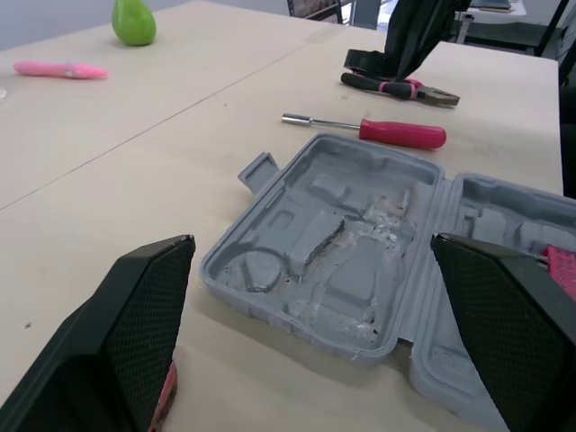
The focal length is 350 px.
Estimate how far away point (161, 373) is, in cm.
7.9
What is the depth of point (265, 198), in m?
0.263
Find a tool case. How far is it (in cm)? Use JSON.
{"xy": [327, 260], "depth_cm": 23.2}
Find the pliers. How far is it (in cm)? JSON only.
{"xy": [409, 89], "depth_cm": 44.9}
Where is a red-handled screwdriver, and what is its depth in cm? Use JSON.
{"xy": [387, 132], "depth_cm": 36.2}
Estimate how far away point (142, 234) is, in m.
0.257
